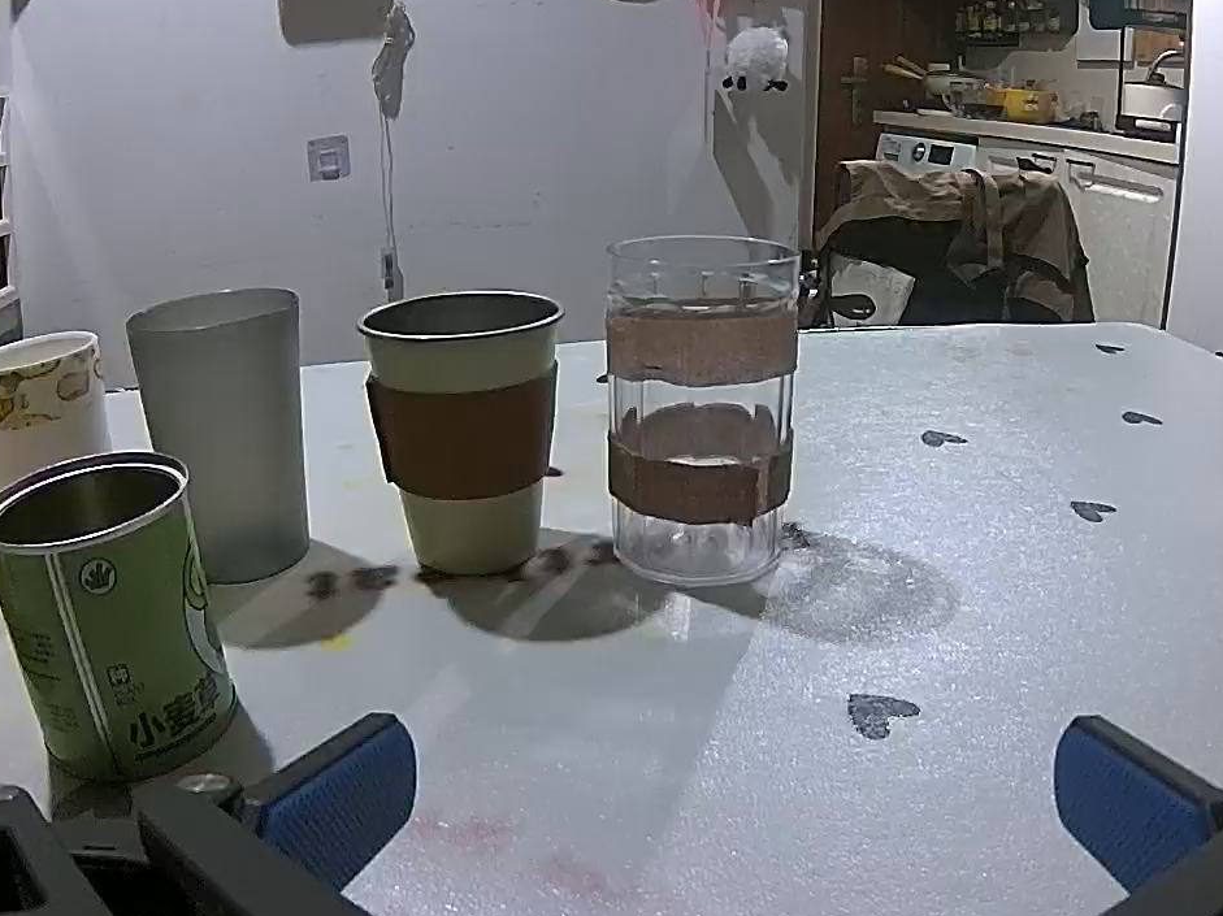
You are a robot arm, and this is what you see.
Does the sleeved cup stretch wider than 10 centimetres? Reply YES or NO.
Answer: NO
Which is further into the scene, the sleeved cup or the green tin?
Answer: The sleeved cup
